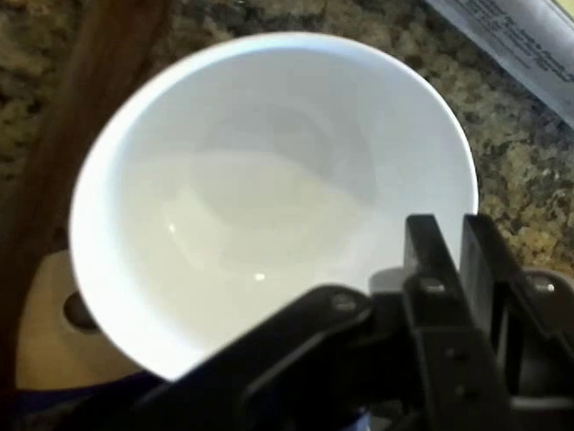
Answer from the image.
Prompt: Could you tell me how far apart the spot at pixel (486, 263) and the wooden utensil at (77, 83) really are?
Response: roughly 14.6 cm

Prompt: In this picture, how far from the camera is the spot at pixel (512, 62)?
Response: roughly 21.8 cm

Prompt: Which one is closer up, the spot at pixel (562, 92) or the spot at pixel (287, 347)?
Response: the spot at pixel (287, 347)

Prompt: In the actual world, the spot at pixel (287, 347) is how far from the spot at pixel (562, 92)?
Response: roughly 16.3 cm

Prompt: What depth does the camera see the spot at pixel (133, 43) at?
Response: roughly 21.0 cm

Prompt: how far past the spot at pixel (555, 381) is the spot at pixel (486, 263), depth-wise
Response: roughly 3.7 cm

